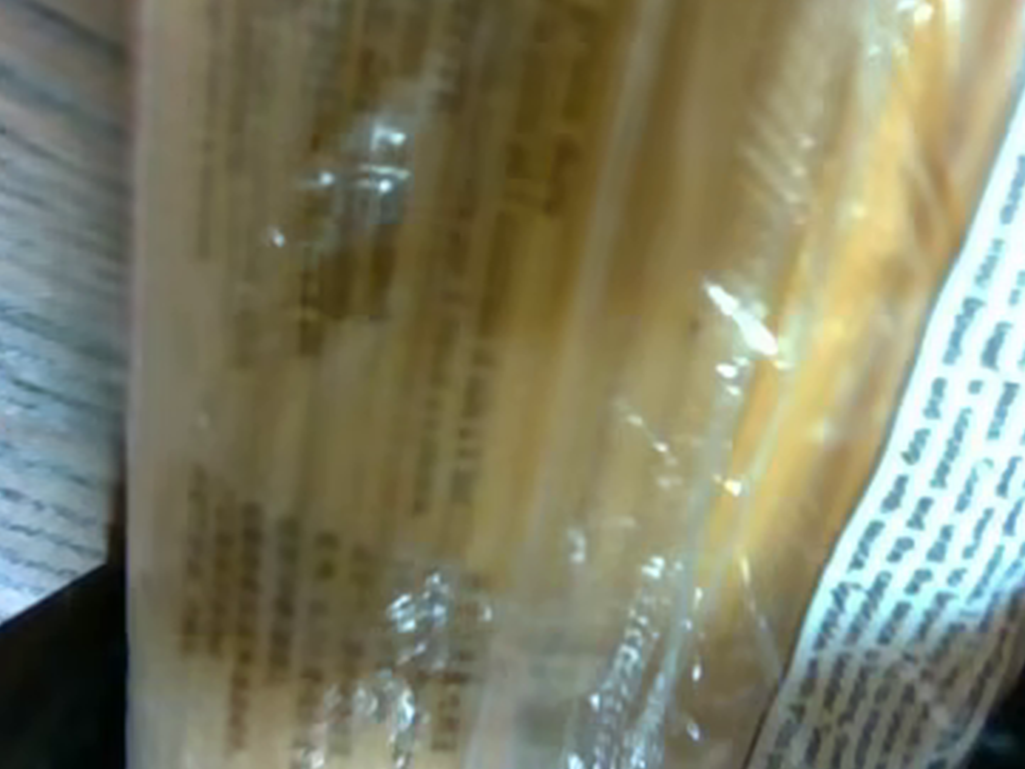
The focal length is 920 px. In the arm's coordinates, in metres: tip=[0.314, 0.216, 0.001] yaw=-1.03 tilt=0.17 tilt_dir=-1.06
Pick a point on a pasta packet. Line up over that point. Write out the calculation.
Pasta packet: pixel (742, 106)
Going straight down, the gripper lands at: (540, 615)
Offset right in the picture ≈ 0.013 m
Offset up in the picture ≈ 0.055 m
Picture right, in the arm's axes = (cos(yaw), sin(yaw)) = (cos(-1.03), sin(-1.03)) = (0.515, -0.857)
Picture up, in the arm's axes = (-sin(yaw), cos(yaw)) = (0.857, 0.515)
Move = offset right × picture right + offset up × picture up = 0.013 × (0.515, -0.857) + 0.055 × (0.857, 0.515) = (0.054, 0.017) m
New position = tip + move = (0.314, 0.216) + (0.054, 0.017) = (0.368, 0.233) m
Length of the move = √(0.054² + 0.017²) = 0.057 m
Lined up before moving (within 0.02 m)? 0.057 ≥ 0.02, so no
